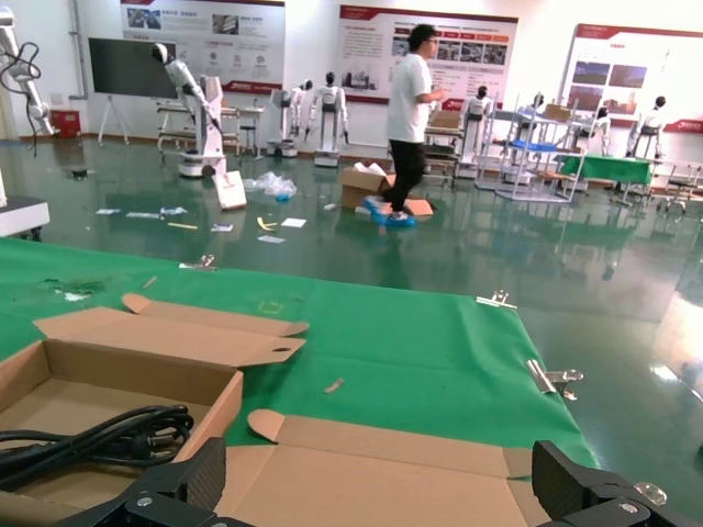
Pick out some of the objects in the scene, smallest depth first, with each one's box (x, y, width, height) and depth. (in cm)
1. black coiled cable: [0, 405, 194, 87]; 40.0 cm
2. open brown cardboard box: [216, 411, 333, 116]; 40.7 cm
3. open brown cardboard box: [0, 294, 308, 231]; 49.9 cm
4. green tablecloth: [0, 239, 594, 227]; 61.7 cm
5. white humanoid robot: [0, 7, 55, 232]; 271.3 cm
6. open brown cardboard box: [341, 168, 92, 48]; 445.7 cm
7. clear plastic bag: [243, 171, 54, 26]; 515.2 cm
8. white humanoid robot: [152, 44, 94, 166]; 562.4 cm
9. green tablecloth: [561, 155, 90, 29]; 587.6 cm
10. red and white poster: [561, 24, 142, 109]; 599.1 cm
11. white humanoid robot: [626, 96, 41, 63]; 609.5 cm
12. red and white poster: [338, 5, 179, 105]; 636.6 cm
13. white humanoid robot: [459, 86, 34, 85]; 647.4 cm
14. open brown cardboard box: [429, 110, 31, 20]; 664.5 cm
15. red and white poster: [121, 0, 165, 94]; 669.7 cm
16. white humanoid robot: [305, 71, 44, 96]; 684.6 cm
17. red box: [51, 110, 30, 28]; 686.3 cm
18. white humanoid robot: [267, 80, 46, 78]; 694.3 cm

